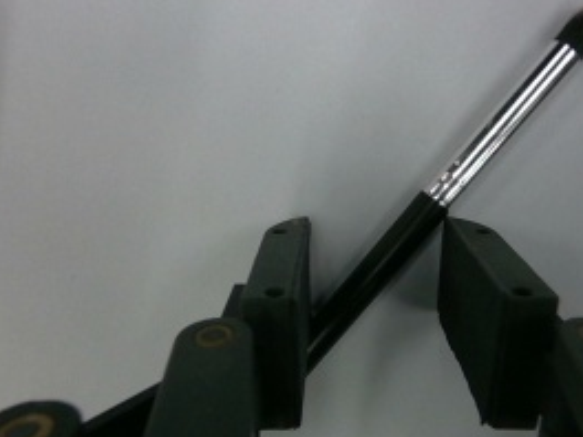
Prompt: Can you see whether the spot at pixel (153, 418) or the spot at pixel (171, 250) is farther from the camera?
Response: the spot at pixel (171, 250)

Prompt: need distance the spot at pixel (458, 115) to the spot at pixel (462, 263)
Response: 36 mm

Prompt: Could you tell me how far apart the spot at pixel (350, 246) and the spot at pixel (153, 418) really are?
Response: 63 mm

